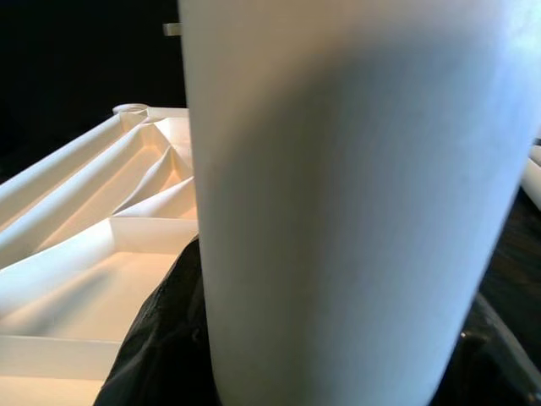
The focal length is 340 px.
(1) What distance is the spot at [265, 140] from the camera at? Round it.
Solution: Depth: 2 inches.
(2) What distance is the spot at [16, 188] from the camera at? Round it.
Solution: Depth: 13 inches.
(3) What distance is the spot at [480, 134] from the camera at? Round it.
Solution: Depth: 2 inches.
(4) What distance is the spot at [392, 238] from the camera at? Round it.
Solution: Depth: 2 inches.
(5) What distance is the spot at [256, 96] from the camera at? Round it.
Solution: Depth: 2 inches.
